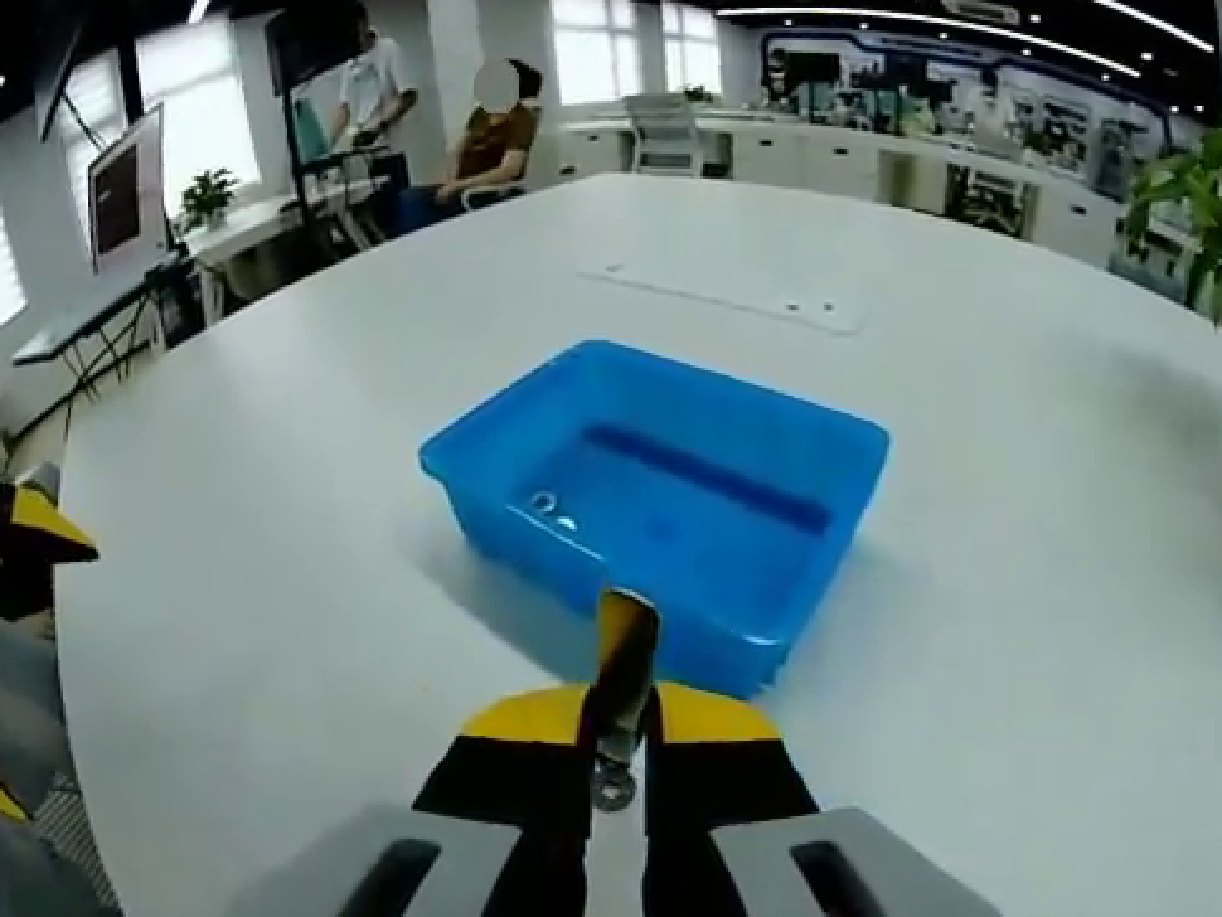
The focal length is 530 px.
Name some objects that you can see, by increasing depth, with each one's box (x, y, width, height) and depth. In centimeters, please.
- blue plastic bin: [421, 340, 468, 358]; 24.7 cm
- green potted plant: [181, 169, 56, 63]; 212.3 cm
- office chair: [625, 93, 78, 83]; 258.7 cm
- computer monitor: [786, 50, 56, 38]; 387.2 cm

